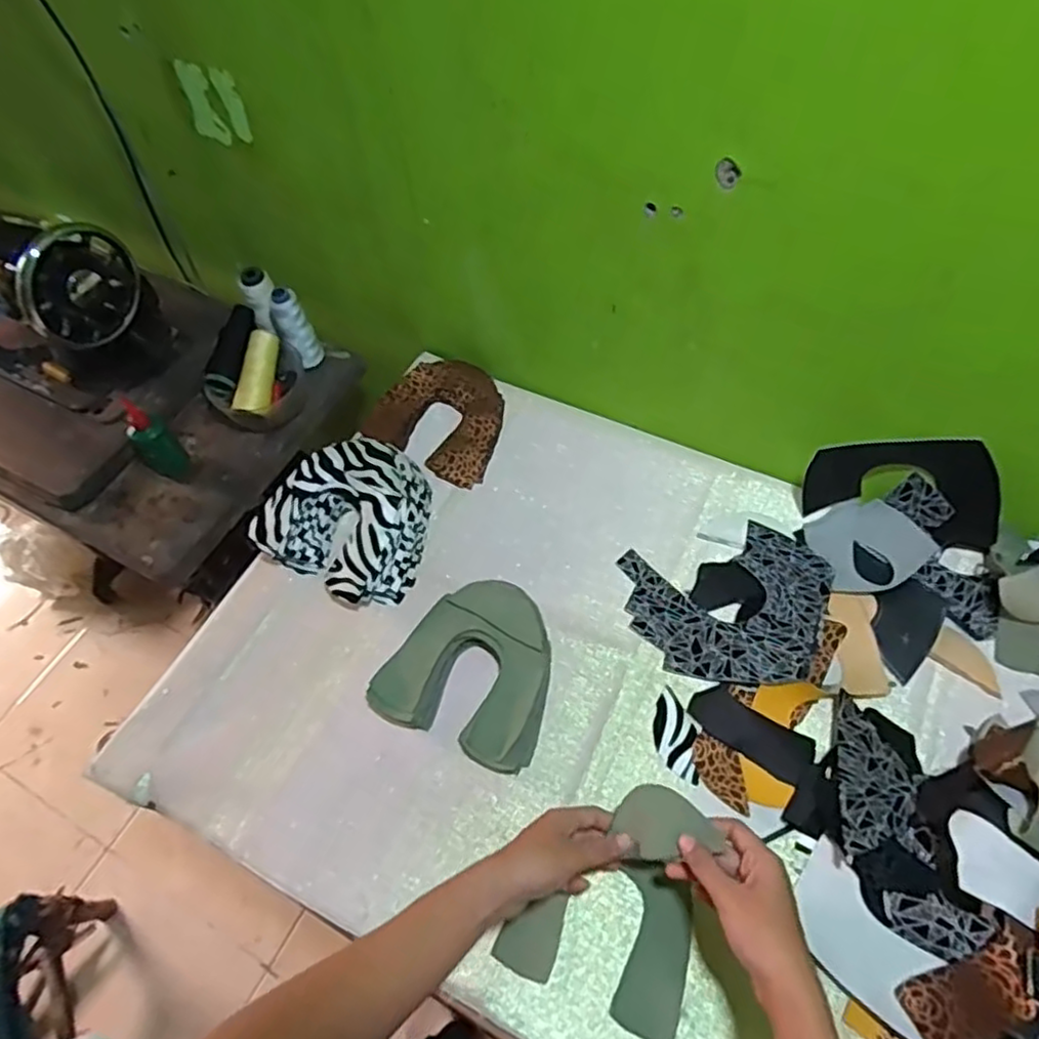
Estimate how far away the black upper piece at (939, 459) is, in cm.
69.6
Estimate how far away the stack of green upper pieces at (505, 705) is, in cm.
68.7
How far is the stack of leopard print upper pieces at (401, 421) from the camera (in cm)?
86.1
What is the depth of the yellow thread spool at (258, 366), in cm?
86.9
